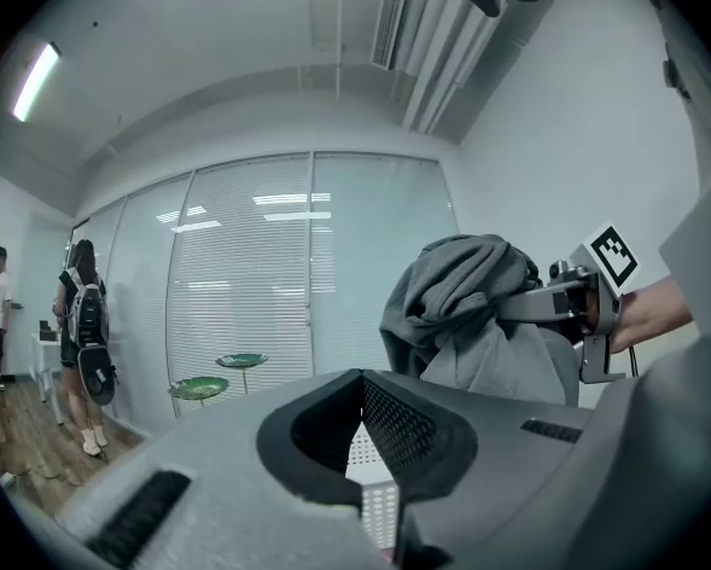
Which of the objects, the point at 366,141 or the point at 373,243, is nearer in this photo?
the point at 373,243

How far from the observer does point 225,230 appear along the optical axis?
110.6cm

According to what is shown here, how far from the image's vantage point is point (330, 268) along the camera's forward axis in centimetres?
112.9

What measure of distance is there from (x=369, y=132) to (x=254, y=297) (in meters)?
1.641

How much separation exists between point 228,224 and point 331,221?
74.5 cm

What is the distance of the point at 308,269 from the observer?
1112 millimetres

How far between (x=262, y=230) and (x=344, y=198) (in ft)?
1.993

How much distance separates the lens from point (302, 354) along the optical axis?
103.7 cm

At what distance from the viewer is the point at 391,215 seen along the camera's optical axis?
1.220 m

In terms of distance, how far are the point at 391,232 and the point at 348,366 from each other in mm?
913

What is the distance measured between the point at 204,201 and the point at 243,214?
0.425m

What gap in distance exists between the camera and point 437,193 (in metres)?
1.287

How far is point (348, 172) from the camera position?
125.3 cm

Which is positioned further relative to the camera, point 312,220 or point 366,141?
point 366,141

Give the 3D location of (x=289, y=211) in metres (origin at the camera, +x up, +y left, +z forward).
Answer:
(0.502, 0.458, 1.163)

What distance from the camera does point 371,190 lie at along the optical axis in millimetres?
1241

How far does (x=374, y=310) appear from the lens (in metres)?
1.111

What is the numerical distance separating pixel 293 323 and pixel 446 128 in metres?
2.307

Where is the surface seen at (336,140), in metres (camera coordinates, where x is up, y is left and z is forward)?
(1.207, 0.166, 1.279)

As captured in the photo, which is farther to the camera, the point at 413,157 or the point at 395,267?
the point at 413,157

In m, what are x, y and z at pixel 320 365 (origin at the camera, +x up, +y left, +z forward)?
(-0.484, 0.211, 1.037)
